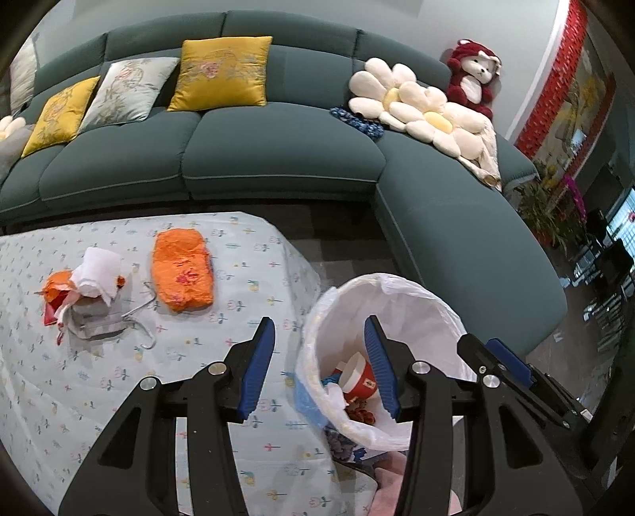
Distance, the orange bag located at (183, 275) to point (303, 245)? [centimetres] No need to be exact. Answer in JSON. -> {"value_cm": 73}
Is it the bin located at (437, 314) or point (128, 205) that's closer to the camera? Answer in JSON. -> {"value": "bin located at (437, 314)"}
How long would a straight line from the bin located at (437, 314) to the table located at (246, 278) be? [centimetres] No need to be exact. Answer in JSON. -> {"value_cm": 30}
Quick one: the table located at (246, 278) or the orange bag located at (183, 275), which is farther out from the camera? Answer in JSON. -> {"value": "table"}
Estimate how far from the lens point (390, 172) is. [centimetres] No need to be exact. Answer in JSON. -> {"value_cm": 81}
